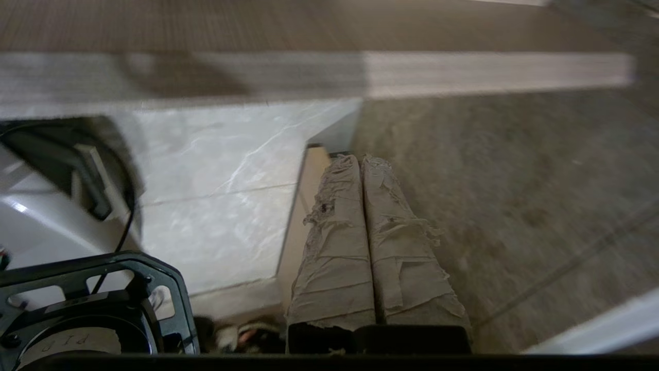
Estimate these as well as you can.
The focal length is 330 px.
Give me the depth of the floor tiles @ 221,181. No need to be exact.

~79 centimetres

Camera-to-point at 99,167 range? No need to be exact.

~49 centimetres

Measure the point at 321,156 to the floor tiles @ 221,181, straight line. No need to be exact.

~25 centimetres

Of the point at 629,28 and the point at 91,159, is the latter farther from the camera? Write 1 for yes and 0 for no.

1

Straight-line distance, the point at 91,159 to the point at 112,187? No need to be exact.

~6 centimetres

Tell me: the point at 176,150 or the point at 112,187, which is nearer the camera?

The point at 112,187

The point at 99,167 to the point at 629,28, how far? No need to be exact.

~67 centimetres

